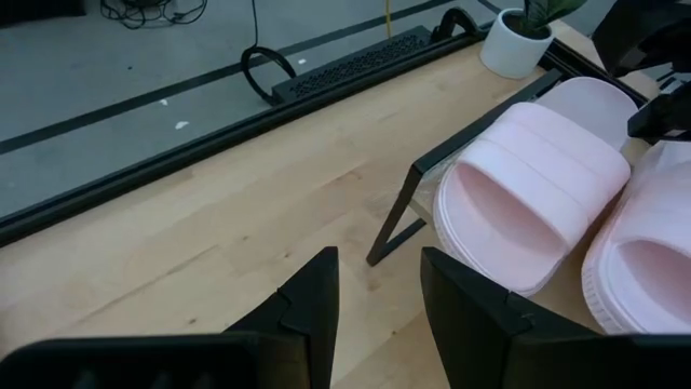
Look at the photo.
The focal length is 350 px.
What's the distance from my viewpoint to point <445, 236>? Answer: around 23.3 centimetres
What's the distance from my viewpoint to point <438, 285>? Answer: around 8.9 centimetres
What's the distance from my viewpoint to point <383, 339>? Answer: around 35.1 centimetres
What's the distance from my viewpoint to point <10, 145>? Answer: around 137.8 centimetres
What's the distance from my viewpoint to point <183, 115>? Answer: around 157.1 centimetres
